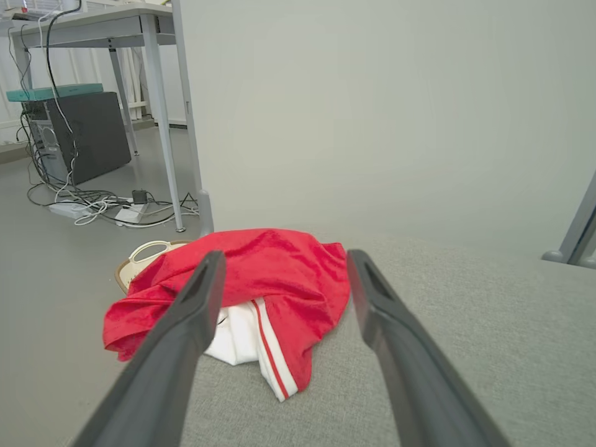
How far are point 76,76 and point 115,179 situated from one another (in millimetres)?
1440

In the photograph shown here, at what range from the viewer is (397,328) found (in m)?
0.074

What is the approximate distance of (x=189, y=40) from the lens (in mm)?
802

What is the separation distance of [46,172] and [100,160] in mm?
303

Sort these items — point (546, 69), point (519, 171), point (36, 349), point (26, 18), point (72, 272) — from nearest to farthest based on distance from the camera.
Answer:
1. point (546, 69)
2. point (519, 171)
3. point (36, 349)
4. point (72, 272)
5. point (26, 18)

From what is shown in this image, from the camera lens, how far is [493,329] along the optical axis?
28.9 centimetres

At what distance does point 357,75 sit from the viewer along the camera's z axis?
27.50 inches

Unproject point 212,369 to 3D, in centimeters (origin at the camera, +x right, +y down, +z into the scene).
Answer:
(-7.5, 12.9, 26.0)

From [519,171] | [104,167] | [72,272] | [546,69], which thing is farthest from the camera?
[104,167]

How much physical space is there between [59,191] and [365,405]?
2.000 metres

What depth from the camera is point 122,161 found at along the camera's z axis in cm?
213.0

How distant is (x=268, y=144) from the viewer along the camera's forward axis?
84.8 cm

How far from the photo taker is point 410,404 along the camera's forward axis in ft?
0.195

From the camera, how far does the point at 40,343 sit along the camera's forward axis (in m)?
0.786

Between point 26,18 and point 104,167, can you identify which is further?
point 104,167

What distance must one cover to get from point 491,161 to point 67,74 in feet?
10.595

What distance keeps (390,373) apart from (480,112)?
0.725m

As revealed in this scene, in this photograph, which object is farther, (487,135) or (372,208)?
(372,208)

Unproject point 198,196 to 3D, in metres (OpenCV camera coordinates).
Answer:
(-0.327, -0.089, 1.003)

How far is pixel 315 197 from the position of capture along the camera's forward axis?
86.3cm

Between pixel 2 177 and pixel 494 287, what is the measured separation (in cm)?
277.4

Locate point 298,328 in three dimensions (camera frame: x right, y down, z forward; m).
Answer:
(0.000, 0.091, 0.259)

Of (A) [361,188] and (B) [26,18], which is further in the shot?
(B) [26,18]
